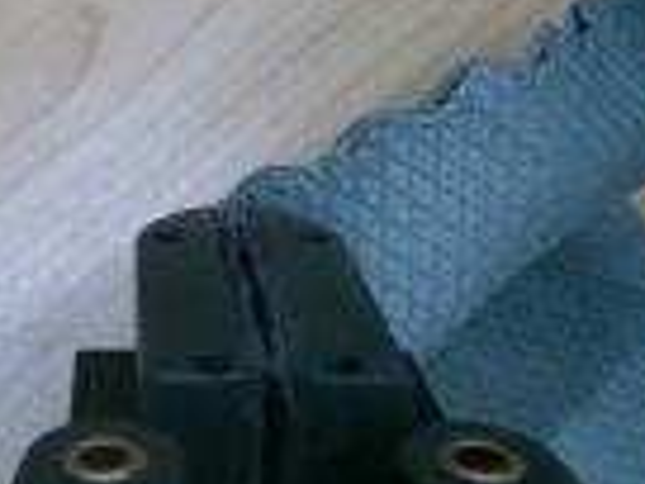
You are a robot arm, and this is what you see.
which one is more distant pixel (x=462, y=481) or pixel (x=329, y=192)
Pixel (x=329, y=192)
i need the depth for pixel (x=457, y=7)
21.8 cm
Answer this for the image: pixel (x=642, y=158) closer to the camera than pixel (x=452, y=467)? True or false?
False
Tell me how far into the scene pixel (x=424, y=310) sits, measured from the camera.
12.2 cm
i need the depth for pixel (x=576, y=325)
17.6 cm
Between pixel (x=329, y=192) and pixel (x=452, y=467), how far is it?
6.0 cm
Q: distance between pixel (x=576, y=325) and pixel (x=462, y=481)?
11.1 cm
